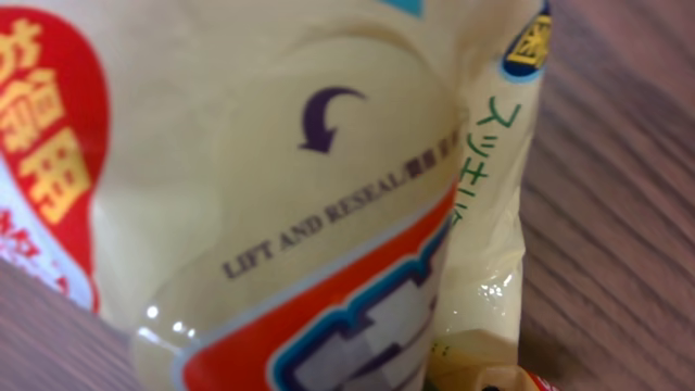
Q1. What's the distance from my viewpoint to the spot at <114, 362>?
A1. 5 inches.

Q2. Depth of the spot at <484, 193> from the viewer?
A2. 4 inches.

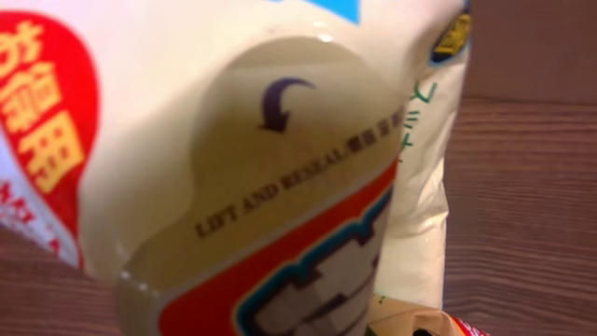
Q3. What's the distance from my viewpoint to the spot at <545, 190>?
A3. 9 inches.

Q4. Depth of the spot at <482, 127> from the viewer?
A4. 10 inches.

